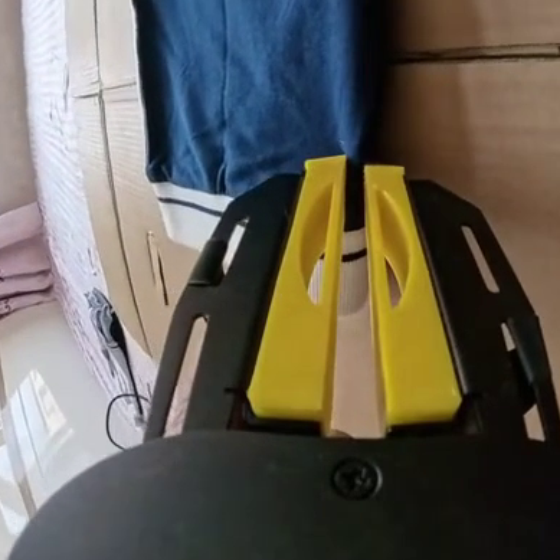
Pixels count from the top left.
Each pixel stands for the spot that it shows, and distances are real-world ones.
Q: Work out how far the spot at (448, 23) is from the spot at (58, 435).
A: 2029 mm
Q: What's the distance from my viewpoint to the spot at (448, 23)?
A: 149 mm
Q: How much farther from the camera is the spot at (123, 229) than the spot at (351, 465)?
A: 650 mm
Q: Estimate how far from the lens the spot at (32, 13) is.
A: 1362 mm
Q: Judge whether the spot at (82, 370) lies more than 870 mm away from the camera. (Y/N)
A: Y
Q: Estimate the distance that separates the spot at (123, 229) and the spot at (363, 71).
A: 630 mm
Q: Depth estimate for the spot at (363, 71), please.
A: 166 mm
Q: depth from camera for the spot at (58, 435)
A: 1662 mm
